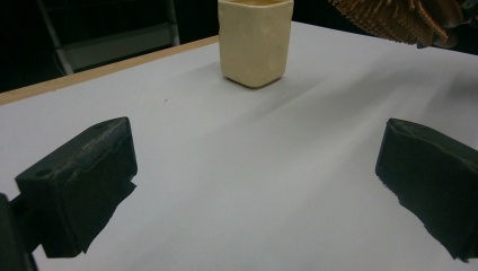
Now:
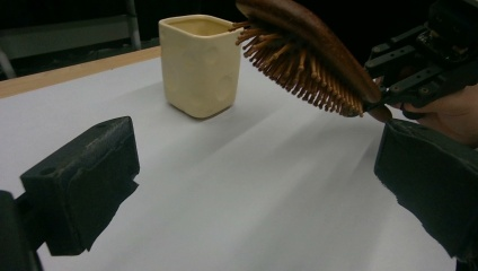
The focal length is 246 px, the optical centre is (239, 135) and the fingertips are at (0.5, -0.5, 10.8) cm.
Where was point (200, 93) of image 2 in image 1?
[254, 62]
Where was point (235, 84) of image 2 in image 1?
[285, 54]
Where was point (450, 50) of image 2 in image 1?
out of view
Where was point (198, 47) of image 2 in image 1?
[256, 18]
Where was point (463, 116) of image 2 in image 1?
out of view
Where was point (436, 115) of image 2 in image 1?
out of view
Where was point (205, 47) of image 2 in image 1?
[262, 17]
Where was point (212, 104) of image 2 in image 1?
[265, 73]
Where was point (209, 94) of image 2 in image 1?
[262, 63]
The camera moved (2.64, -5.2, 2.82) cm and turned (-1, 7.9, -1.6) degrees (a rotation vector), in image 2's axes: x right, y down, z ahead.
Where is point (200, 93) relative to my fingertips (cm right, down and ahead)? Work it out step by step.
Same point in image 1: (254, 62)
Lens distortion: small
With the camera's turn undone = (254, 62) rotated by (1, -7.9, 1.6) degrees = (222, 57)
Parallax in y = 57 − 93 = -36 px
Pixels from centre = 57 − 135 = -78 px
Depth = (focal length × move down − pixels from centre × move ahead) / parallax = (246 × (-5.2) − (-78) × 2.82) / (-36) = (-1279.2 − (-219.96)) / (-36) = -1059.24 / (-36) = 29.4 cm
Right of the camera = (x − centre x) × depth / focal length = (200 − 239) × 29.4 / 246 = -4.7 cm
Down from the camera = (y − centre y) × depth / focal length = (93 − 135) × 29.4 / 246 = -5.0 cm
From the fingertips = (right, down, depth) − fingertips = (-4.7, -5.0, 29.4) − (0.5, -0.5, 10.8) = (-5.2, -4.5, 18.6) cm
Would closing now pinch that exact spot? no
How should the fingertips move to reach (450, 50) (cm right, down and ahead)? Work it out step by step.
Same point in image 1: out of view, so can't triangulate
Depth by eye ≈ 21.8 cm
Right of the camera ≈ 19.0 cm
Down from the camera ≈ -7.7 cm
From the fingertips = (right, down, depth) − fingertips = (19.0, -7.7, 21.8) − (0.5, -0.5, 10.8) = (18.5, -7.2, 11.0) cm
Would closing now pinch that exact spot? no
